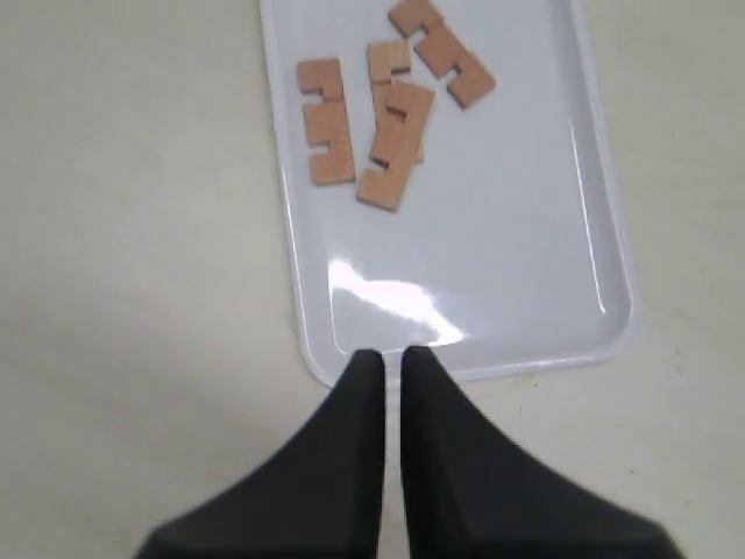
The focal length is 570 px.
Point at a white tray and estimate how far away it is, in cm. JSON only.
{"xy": [497, 268], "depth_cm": 34.0}
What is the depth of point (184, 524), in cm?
5.7
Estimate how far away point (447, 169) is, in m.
0.348
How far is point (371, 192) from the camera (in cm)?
33.6
